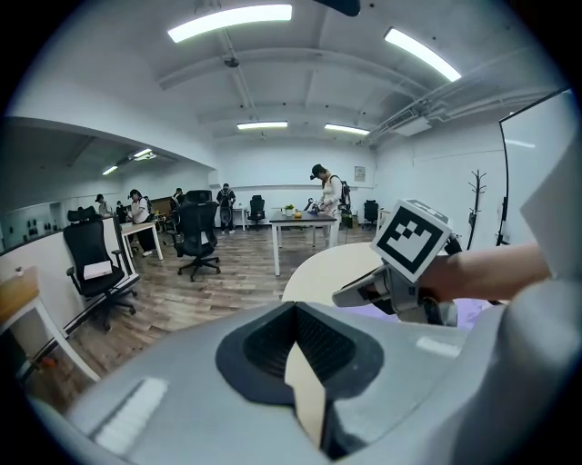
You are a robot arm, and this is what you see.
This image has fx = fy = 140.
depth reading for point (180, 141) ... 2.18 m
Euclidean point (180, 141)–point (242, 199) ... 2.63 m
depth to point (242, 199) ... 4.57 m
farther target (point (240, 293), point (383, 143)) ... point (383, 143)
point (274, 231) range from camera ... 1.61 m
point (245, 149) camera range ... 4.04 m
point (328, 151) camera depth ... 4.21 m
